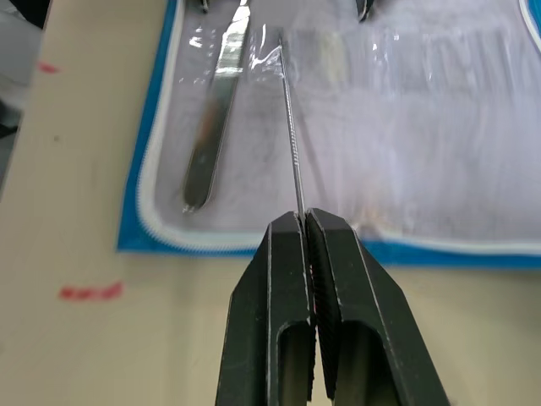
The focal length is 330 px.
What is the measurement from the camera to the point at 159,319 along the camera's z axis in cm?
12.9

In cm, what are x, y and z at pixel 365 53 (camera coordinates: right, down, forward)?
(4.7, -7.1, 16.0)

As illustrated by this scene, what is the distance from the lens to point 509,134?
146 mm

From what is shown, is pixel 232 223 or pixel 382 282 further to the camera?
pixel 232 223

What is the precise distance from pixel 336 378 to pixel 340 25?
0.161 metres

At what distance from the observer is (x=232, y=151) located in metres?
0.145

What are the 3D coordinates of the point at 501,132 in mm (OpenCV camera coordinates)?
(104, -31, 147)

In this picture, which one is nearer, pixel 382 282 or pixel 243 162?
pixel 382 282

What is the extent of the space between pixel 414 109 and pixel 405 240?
0.203ft

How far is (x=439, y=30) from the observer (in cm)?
16.3

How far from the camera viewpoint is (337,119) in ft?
0.485

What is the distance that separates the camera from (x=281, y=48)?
15.9 cm

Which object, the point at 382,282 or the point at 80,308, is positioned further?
the point at 80,308

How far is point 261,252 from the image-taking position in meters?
0.072

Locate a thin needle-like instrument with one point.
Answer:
(291, 136)

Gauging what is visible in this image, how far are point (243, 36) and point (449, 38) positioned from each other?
10.1cm

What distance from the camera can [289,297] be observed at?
6.1 cm
